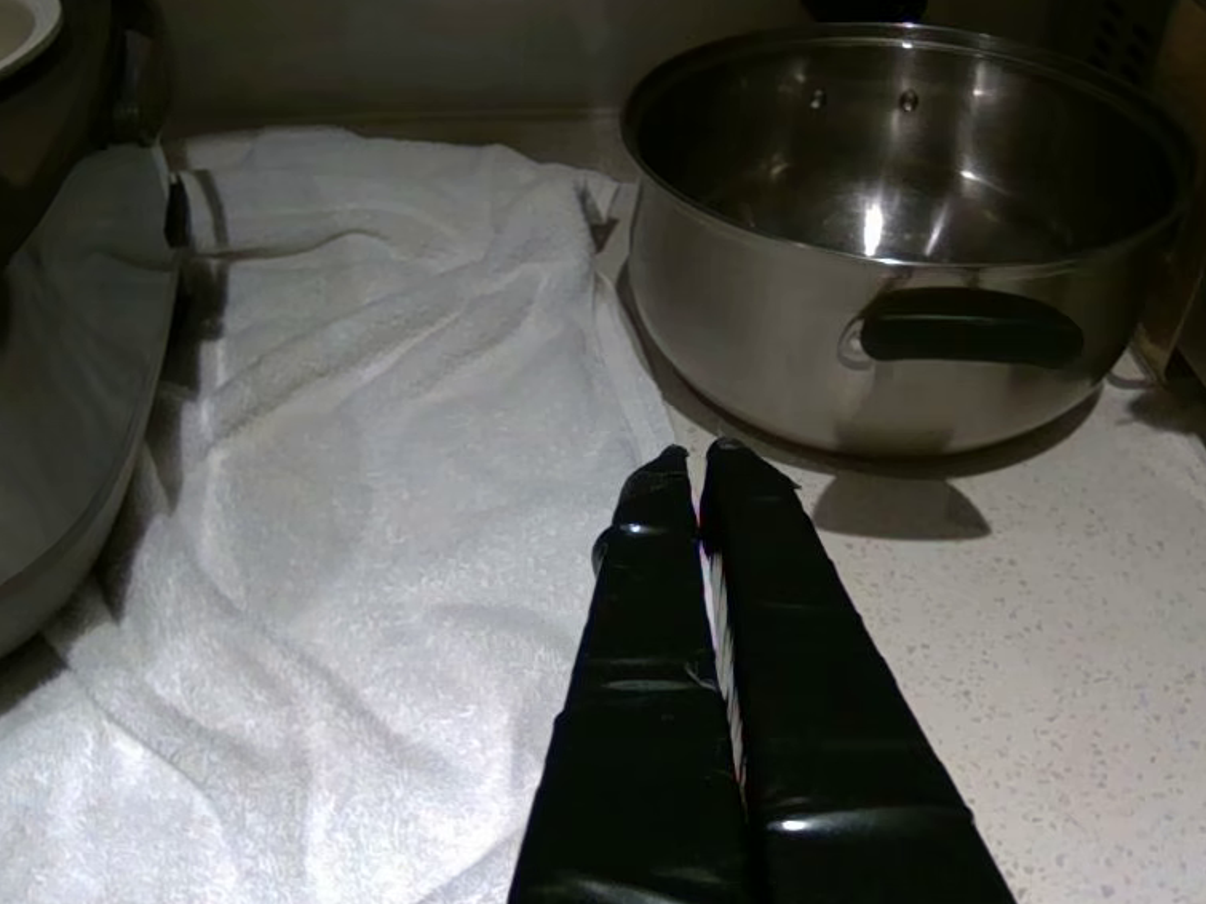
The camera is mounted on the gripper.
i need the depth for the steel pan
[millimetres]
548 millimetres.
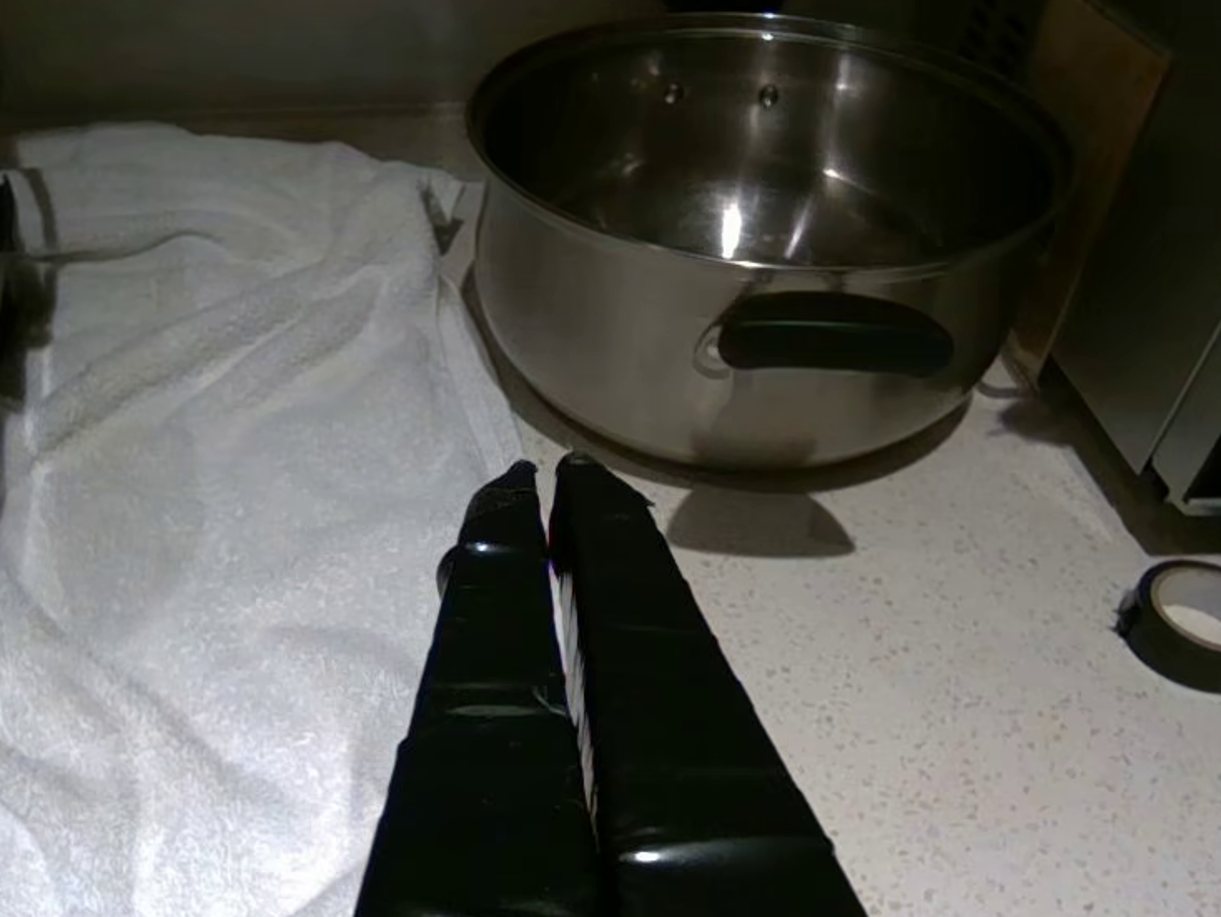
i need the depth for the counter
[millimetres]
354 millimetres.
